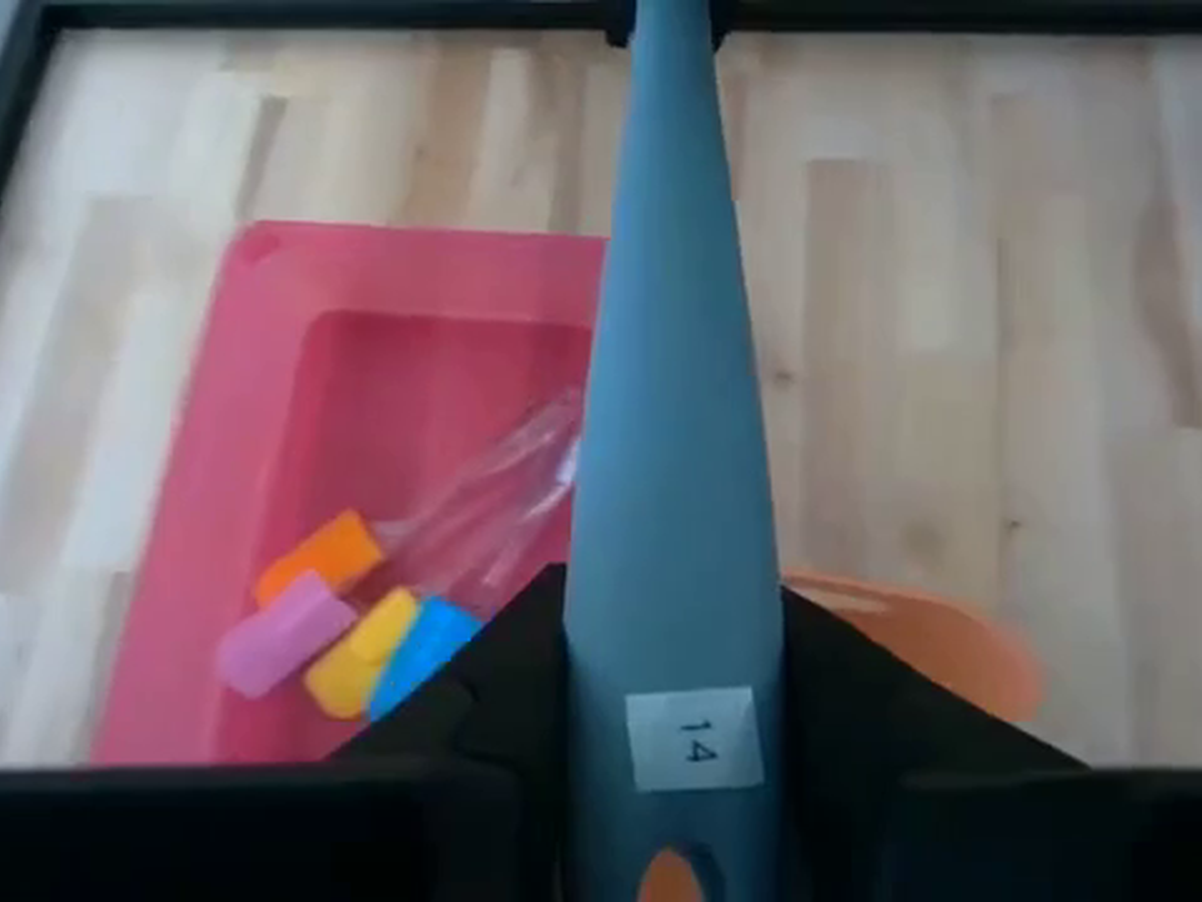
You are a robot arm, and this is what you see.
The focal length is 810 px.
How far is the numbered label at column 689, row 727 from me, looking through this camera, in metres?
It's about 0.074 metres away.
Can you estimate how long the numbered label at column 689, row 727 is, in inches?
0.5 inches.
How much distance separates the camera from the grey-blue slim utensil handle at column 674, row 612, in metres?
The grey-blue slim utensil handle at column 674, row 612 sits about 0.079 metres away.
